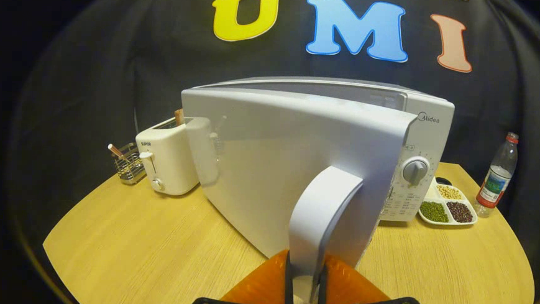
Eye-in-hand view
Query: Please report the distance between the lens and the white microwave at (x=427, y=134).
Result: roughly 18.7 centimetres
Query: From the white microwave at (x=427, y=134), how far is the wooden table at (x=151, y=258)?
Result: roughly 45.0 centimetres
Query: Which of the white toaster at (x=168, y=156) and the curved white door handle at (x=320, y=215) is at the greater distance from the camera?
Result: the white toaster
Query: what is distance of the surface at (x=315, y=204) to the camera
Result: roughly 8.7 centimetres
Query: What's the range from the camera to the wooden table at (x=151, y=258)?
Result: roughly 24.8 centimetres
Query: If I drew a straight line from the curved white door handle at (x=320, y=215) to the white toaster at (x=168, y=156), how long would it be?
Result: roughly 38.7 centimetres
